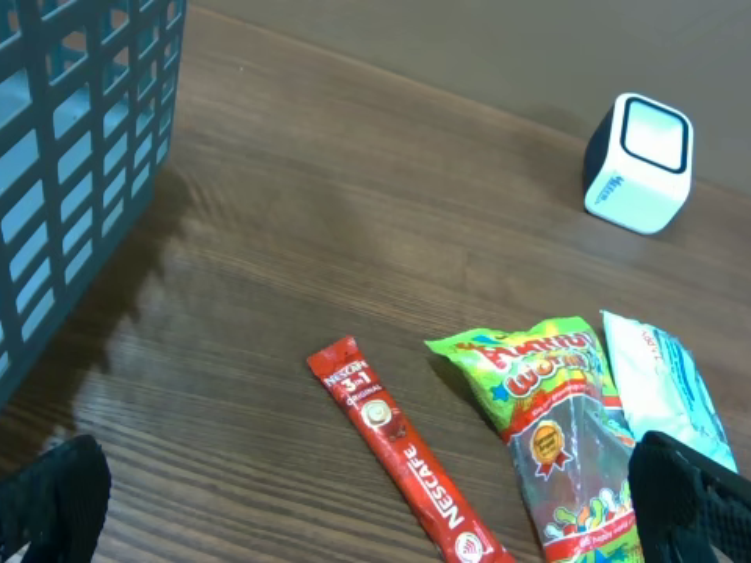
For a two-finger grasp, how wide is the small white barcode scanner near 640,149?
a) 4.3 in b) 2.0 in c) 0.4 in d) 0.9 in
a
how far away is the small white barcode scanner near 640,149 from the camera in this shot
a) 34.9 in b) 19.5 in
b
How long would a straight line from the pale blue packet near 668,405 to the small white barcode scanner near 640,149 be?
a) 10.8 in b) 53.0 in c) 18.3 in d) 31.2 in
a
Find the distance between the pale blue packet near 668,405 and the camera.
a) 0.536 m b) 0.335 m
b
